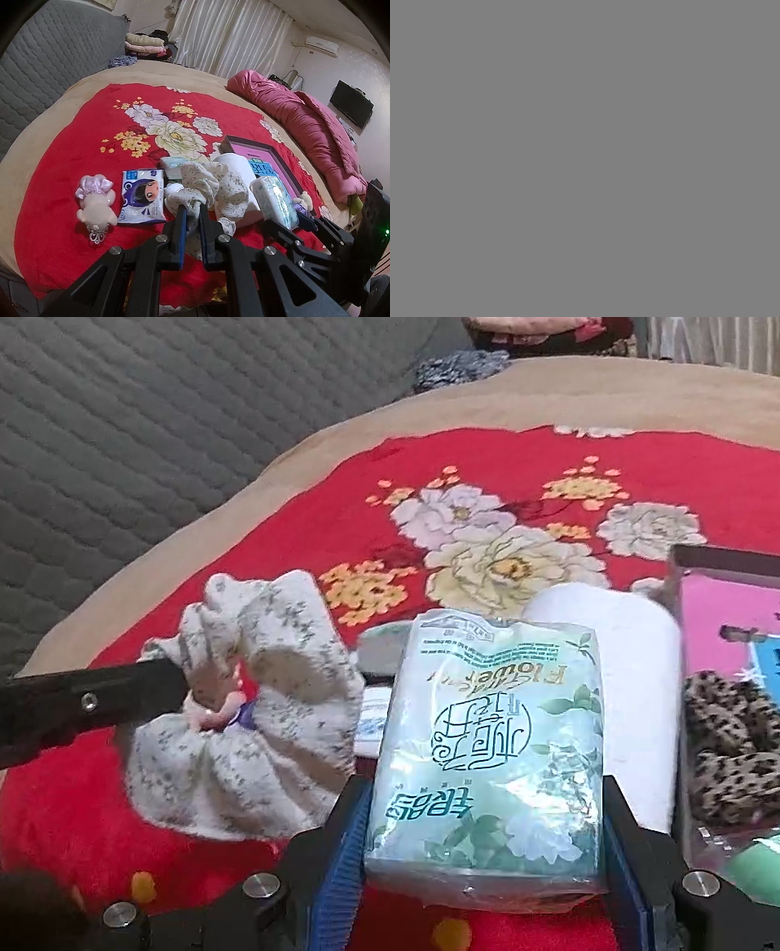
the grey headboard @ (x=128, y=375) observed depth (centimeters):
66
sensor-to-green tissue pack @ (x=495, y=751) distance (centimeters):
11
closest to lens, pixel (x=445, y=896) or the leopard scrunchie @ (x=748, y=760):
pixel (x=445, y=896)
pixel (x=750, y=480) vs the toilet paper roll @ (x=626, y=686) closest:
toilet paper roll @ (x=626, y=686)
